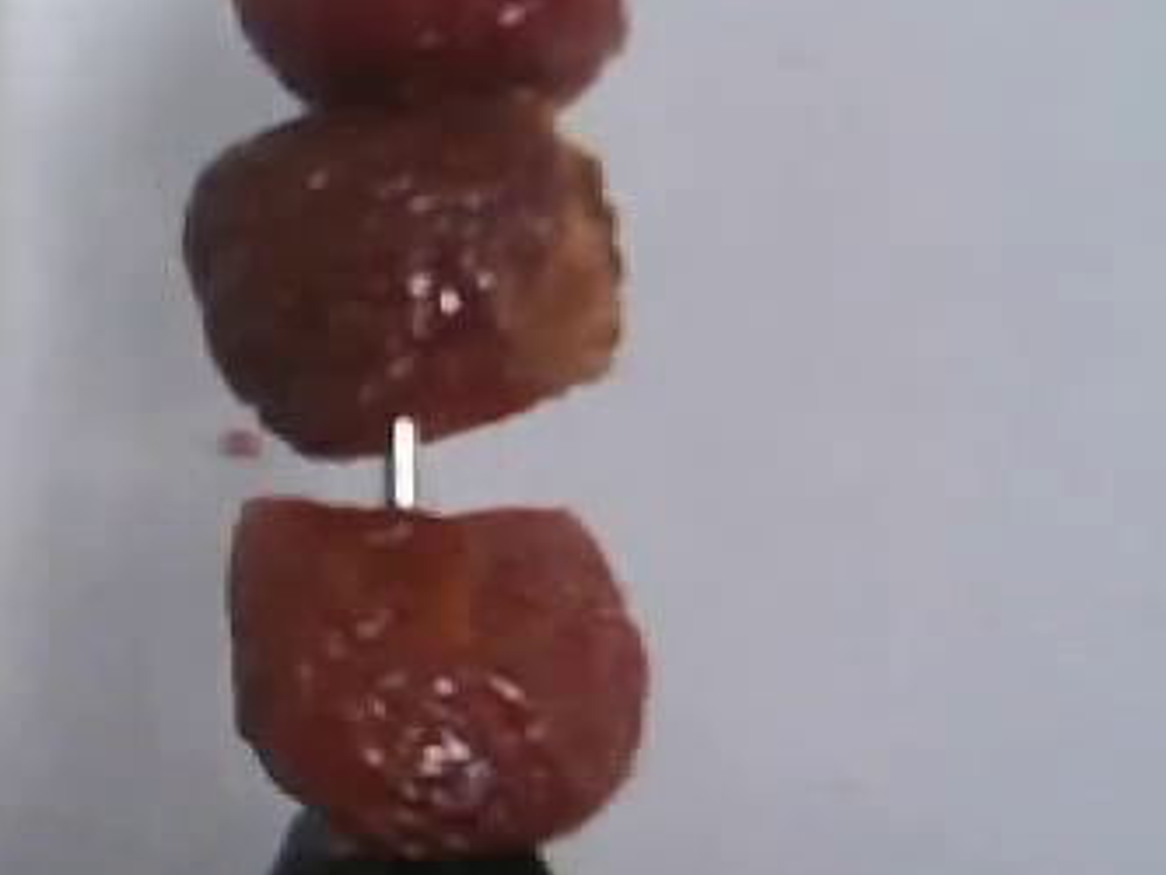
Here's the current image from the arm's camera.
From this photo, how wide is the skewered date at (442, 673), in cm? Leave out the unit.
2.5
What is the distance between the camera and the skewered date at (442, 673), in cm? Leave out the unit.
10.0
